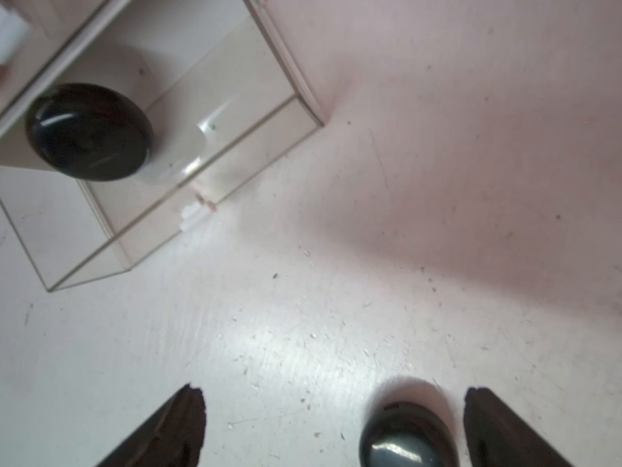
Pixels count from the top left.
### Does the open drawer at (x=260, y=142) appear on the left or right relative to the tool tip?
Hmm, left.

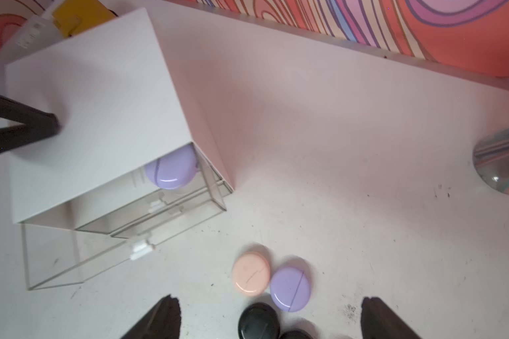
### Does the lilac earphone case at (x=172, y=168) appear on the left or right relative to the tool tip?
Hmm, left.

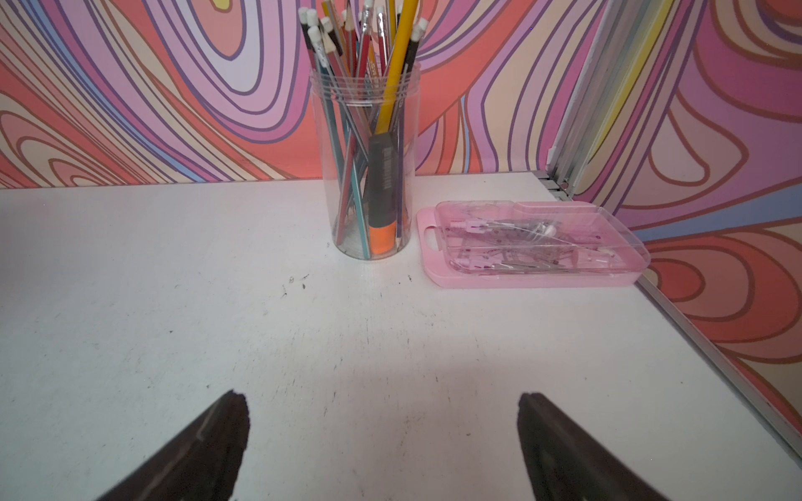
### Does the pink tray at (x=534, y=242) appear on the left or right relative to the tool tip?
Hmm, right.

